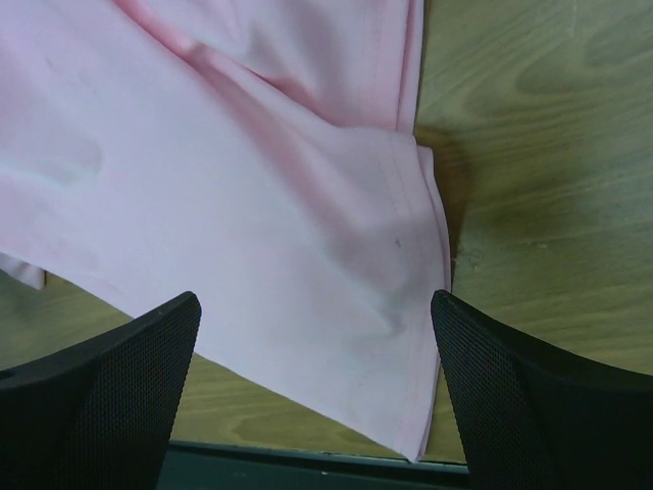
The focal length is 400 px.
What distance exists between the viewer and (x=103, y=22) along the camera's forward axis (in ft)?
0.788

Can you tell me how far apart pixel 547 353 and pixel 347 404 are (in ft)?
0.630

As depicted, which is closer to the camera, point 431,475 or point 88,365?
point 88,365

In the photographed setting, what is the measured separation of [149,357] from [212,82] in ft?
0.540

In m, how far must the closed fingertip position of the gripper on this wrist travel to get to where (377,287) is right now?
0.074

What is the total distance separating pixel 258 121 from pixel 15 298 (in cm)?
40.0

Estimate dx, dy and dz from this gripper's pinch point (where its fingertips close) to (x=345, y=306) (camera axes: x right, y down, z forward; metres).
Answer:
(0.015, 0.015, 0.081)

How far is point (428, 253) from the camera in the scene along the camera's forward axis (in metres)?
0.196

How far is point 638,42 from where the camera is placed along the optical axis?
0.439 ft

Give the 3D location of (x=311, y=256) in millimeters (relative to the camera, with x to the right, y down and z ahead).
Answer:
(-10, 5, 229)

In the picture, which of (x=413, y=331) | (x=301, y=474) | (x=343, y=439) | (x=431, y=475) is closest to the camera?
(x=413, y=331)

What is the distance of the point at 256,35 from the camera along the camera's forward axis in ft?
0.647

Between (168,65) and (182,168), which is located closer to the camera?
(168,65)

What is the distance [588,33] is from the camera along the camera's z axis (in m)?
0.139

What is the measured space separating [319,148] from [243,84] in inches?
2.15

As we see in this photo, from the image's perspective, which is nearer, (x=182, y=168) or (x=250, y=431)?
(x=182, y=168)

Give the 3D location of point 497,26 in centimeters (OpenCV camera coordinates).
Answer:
(6.4, -8.4, 15.0)

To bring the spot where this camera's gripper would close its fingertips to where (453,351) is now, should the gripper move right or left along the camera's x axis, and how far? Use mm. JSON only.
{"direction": "right", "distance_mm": 44}

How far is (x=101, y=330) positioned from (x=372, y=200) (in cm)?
31.0

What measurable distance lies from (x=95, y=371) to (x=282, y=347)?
189 mm

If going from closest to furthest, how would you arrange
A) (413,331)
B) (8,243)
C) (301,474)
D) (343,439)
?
(413,331), (343,439), (301,474), (8,243)

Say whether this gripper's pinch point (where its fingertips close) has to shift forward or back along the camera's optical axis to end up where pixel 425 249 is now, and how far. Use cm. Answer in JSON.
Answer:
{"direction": "forward", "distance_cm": 4.7}

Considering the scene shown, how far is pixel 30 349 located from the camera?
1.542 feet

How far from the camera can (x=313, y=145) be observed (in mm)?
204

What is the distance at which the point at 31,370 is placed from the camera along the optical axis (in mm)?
79

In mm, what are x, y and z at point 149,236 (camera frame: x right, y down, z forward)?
(-131, -8, 290)

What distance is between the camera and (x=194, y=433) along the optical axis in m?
0.361
